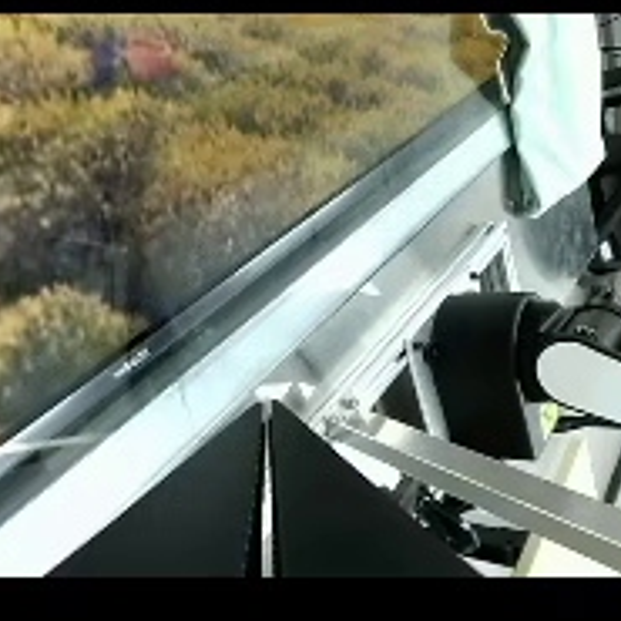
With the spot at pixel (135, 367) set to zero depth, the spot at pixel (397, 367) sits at 0.20 meters.
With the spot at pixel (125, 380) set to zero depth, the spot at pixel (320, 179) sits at 0.16 meters.
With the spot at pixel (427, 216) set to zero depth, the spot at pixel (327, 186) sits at -0.13 meters.
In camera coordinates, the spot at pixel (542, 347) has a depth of 0.61 meters.
